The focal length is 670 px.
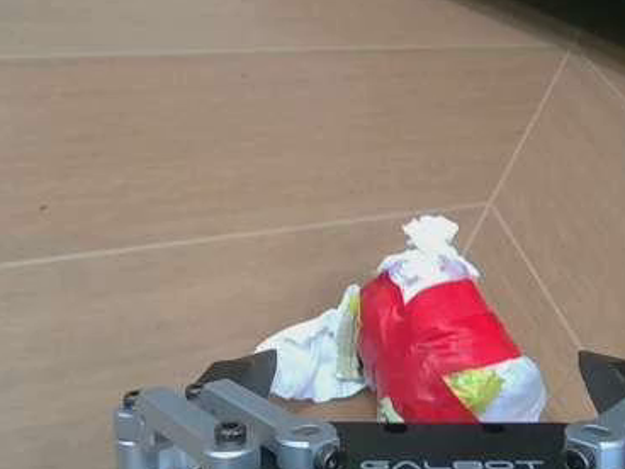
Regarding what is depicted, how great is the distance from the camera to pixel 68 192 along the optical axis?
1.027ft

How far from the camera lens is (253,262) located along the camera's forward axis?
0.971 ft

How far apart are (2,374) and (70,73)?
0.614ft

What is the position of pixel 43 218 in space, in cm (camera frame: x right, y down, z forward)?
(-11.5, -0.7, 30.1)

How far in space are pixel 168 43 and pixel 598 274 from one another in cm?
27.9

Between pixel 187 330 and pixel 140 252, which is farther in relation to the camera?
pixel 140 252

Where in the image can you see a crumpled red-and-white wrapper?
(430, 340)

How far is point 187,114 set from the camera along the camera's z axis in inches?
14.24

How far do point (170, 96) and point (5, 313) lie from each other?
0.505 feet

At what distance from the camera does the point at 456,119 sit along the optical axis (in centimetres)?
38.8

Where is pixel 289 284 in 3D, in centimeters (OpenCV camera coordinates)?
(-0.9, 2.1, 28.9)

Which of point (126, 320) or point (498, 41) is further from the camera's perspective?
point (498, 41)

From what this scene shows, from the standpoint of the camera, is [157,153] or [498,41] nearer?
[157,153]

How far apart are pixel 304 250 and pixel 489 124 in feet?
0.52

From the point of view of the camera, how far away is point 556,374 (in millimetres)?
267

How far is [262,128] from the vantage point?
36.1 cm

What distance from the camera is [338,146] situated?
35.8 centimetres

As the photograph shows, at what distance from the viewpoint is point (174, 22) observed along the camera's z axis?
426mm
